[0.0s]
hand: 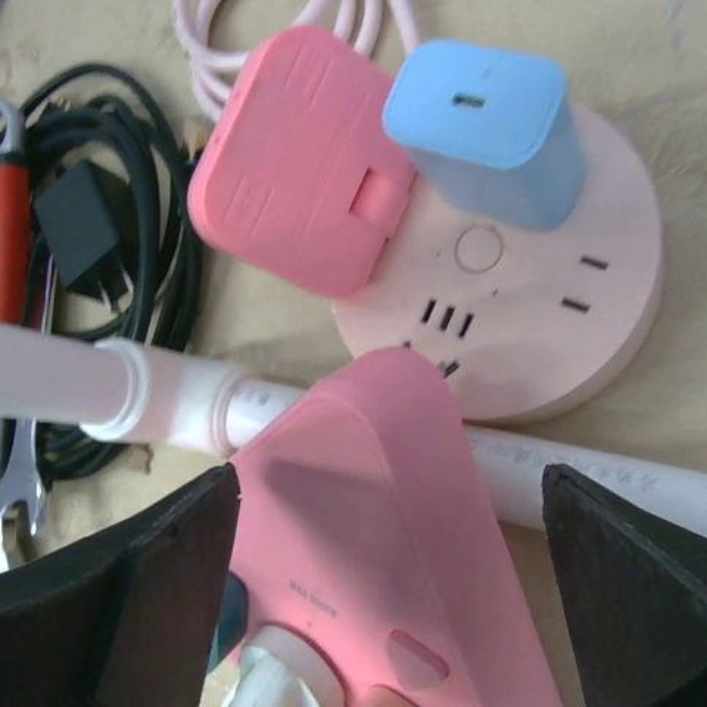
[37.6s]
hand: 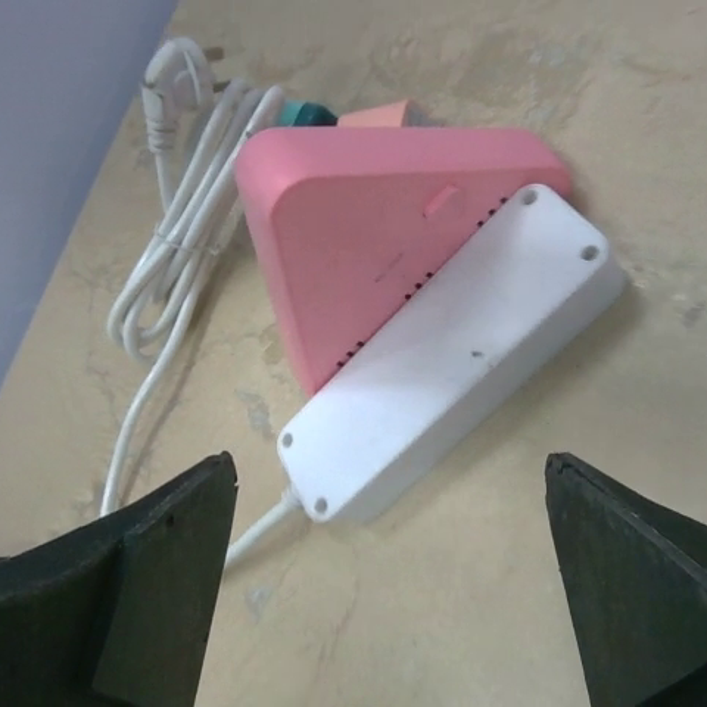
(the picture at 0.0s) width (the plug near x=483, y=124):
2.2 in
